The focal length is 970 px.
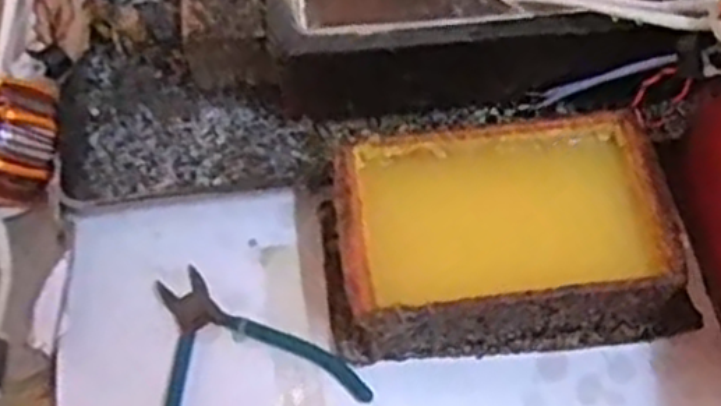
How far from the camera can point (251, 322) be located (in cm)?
62.5

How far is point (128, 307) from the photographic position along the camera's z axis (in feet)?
2.09

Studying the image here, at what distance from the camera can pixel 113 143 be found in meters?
0.72

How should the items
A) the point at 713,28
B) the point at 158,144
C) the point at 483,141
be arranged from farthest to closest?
the point at 158,144 → the point at 483,141 → the point at 713,28

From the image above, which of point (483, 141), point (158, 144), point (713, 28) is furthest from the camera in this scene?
point (158, 144)

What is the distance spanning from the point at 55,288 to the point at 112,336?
0.05 meters

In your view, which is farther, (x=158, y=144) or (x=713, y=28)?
(x=158, y=144)

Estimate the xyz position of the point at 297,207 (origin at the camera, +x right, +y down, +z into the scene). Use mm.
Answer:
(-41, 3, 669)

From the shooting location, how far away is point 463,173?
614mm

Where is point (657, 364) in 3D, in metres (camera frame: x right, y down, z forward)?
(0.186, 0.102, 0.590)

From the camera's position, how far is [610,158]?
24.68 inches

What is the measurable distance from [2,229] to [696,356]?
0.46 meters

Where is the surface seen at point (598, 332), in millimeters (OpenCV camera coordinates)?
(151, 83, 603)

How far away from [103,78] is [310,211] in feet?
0.65

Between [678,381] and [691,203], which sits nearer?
[678,381]

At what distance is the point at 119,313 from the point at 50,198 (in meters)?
0.09

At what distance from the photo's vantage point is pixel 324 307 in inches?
24.65

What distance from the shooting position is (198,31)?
26.42 inches

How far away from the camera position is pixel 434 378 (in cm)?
59.6

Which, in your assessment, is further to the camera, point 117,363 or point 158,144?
point 158,144

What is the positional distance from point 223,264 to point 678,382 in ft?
0.99

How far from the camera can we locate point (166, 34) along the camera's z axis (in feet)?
2.31

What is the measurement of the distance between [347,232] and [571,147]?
15.8 cm
